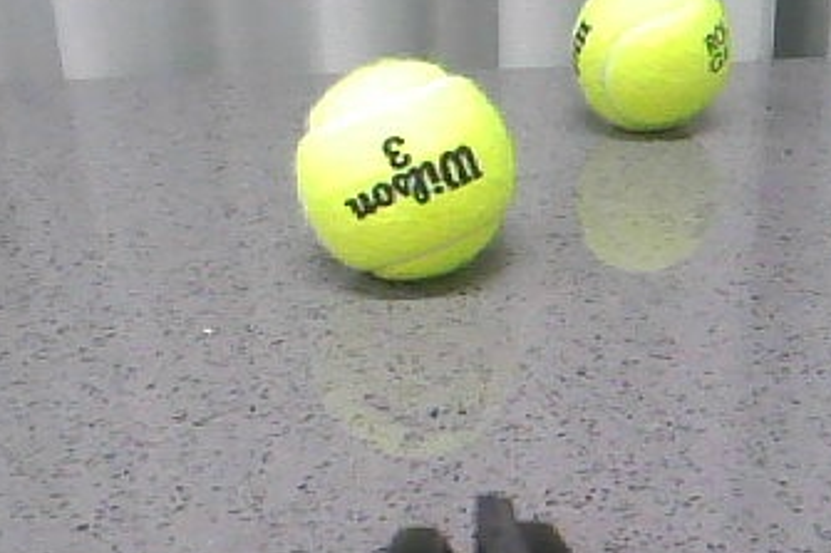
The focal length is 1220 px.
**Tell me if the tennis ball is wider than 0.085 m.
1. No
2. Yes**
1

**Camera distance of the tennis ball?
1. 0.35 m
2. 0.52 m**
1

